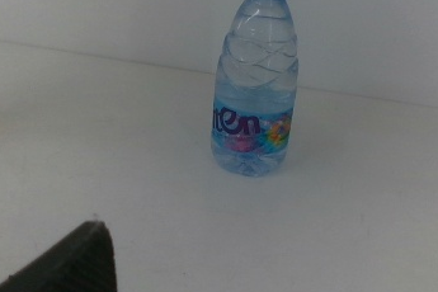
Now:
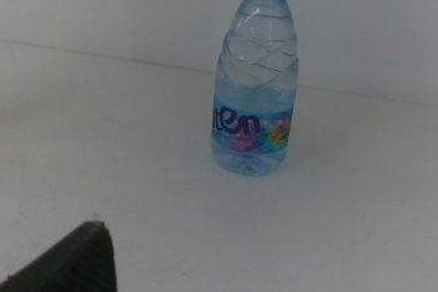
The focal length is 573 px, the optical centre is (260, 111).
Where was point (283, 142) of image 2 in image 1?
[283, 143]
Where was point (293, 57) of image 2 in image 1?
[293, 58]
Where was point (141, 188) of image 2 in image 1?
[142, 188]
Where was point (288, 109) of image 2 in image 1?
[288, 110]
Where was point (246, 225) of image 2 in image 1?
[246, 225]
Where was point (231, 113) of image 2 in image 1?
[231, 114]
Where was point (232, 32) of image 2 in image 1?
[233, 33]
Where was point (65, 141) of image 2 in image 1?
[66, 142]
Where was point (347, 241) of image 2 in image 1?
[346, 242]
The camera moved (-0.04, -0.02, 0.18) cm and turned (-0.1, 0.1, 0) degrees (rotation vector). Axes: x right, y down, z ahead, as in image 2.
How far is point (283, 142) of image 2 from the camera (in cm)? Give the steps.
Same point in image 1: (283, 143)
Lens distortion: small
Corrected for the turn = (283, 143) rotated by (0.1, -0.1, 0) degrees = (282, 142)
Parallax in x = 282 - 283 = -1 px, too small to triangulate
Estimated depth ≈ 46.8 cm
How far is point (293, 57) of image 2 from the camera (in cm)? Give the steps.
Same point in image 1: (293, 58)
Lens distortion: small
Corrected for the turn = (293, 58) rotated by (0.1, -0.1, 0) degrees = (292, 57)
Parallax in x = 292 - 293 = -1 px, too small to triangulate
Estimated depth ≈ 44.2 cm
